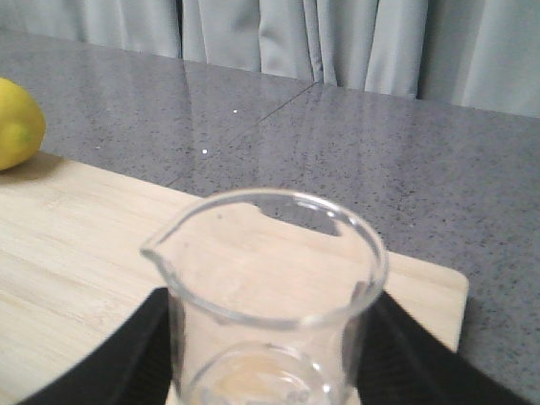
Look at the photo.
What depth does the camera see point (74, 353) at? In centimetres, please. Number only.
19.3

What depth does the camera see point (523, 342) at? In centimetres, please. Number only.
22.3

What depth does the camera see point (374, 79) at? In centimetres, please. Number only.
53.9

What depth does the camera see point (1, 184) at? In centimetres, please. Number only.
31.0

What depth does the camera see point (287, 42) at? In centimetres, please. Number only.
56.3

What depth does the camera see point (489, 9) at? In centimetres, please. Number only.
44.8

